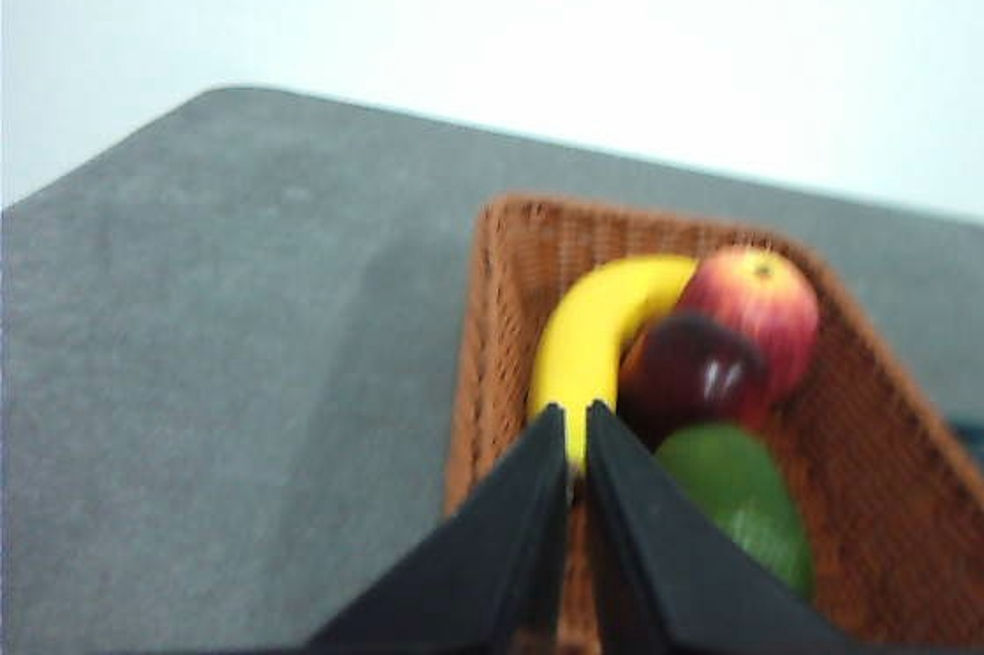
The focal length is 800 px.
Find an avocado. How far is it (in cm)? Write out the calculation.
Location: (743, 493)
Edges: (684, 429), (813, 558)
Apparent size = √((813 − 684)² + (558 − 429)²) = 182 px
Real size ≈ 5.9 cm
Depth = focal length × real size / apparent size = 800 × 5.9 / 182 = 25.9 cm
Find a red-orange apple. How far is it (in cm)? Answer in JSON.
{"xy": [757, 309], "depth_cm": 36.3}
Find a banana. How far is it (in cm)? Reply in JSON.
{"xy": [590, 328], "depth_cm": 35.7}
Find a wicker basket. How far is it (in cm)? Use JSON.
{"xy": [916, 479], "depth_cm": 31.1}
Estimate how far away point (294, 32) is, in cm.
69.1
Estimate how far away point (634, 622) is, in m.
0.08
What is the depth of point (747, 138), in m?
0.75
